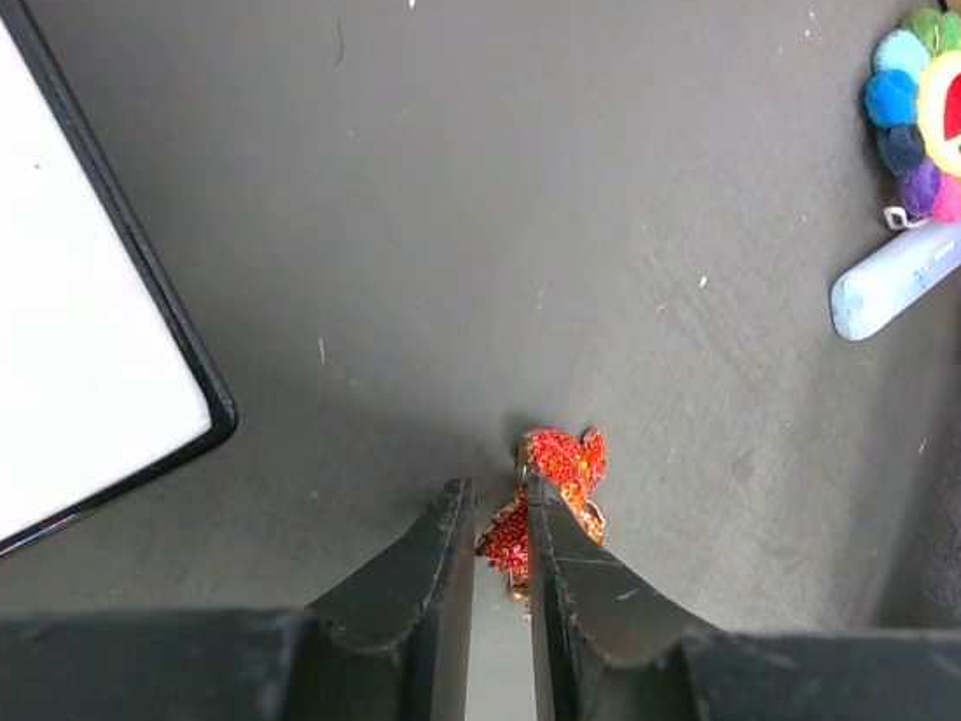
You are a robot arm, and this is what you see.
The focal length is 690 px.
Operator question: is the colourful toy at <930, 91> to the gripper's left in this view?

No.

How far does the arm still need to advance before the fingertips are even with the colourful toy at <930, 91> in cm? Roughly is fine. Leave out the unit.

14

